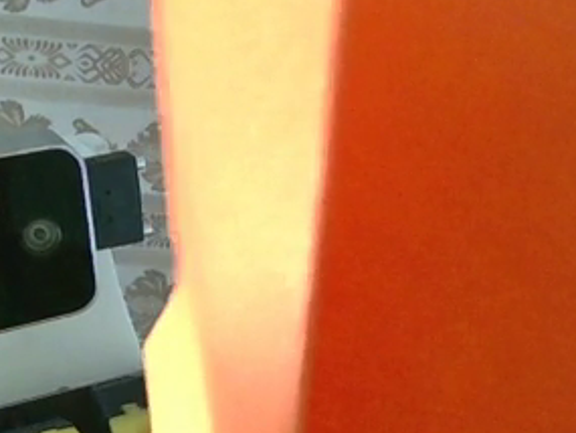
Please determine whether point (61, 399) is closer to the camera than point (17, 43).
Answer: yep
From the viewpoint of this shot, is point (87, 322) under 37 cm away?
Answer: yep
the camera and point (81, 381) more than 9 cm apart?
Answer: yep
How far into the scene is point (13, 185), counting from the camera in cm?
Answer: Close to 17.4 cm.
